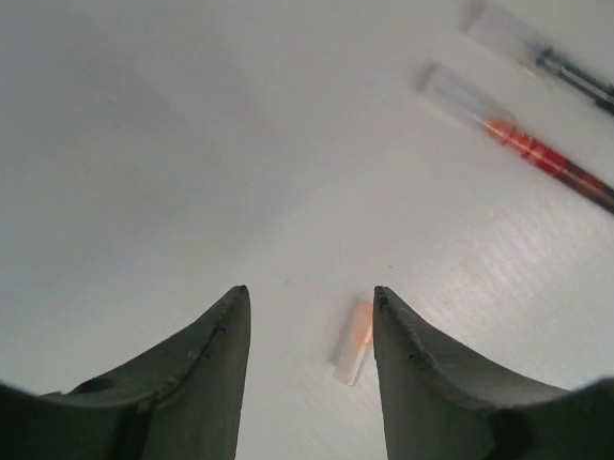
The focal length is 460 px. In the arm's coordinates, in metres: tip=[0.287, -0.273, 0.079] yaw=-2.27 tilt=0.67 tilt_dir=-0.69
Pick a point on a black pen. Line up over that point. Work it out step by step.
Black pen: pixel (497, 30)
Spot straight below the gripper: (313, 249)
Offset right in the picture ≈ 0.078 m
Offset up in the picture ≈ 0.094 m
Picture right, in the arm's axes = (cos(yaw), sin(yaw)) = (cos(-2.27), sin(-2.27)) = (-0.644, -0.765)
Picture up, in the arm's axes = (-sin(yaw), cos(yaw)) = (0.765, -0.644)
Move = offset right × picture right + offset up × picture up = 0.078 × (-0.644, -0.765) + 0.094 × (0.765, -0.644) = (0.022, -0.120) m
Target = tip + move = (0.287, -0.273) + (0.022, -0.120) = (0.309, -0.393) m
Distance to move = √(0.022² + (-0.120)²) = 0.122 m
Lined up before the move (within 0.02 m)? 0.122 ≥ 0.02, so no
